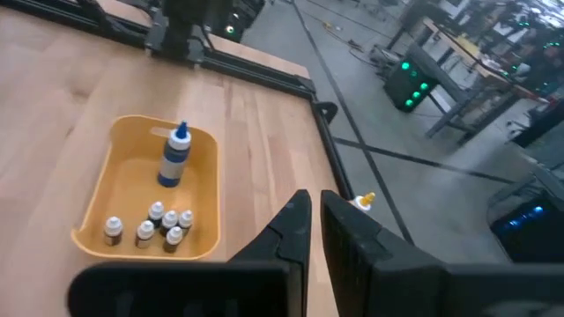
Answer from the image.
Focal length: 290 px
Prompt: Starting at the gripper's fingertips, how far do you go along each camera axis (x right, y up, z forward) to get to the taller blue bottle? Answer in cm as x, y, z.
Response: [-14.6, 3.4, 26.9]

